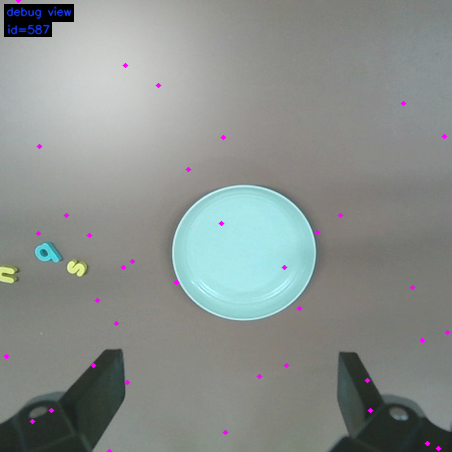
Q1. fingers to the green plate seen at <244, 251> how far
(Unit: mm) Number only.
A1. 365

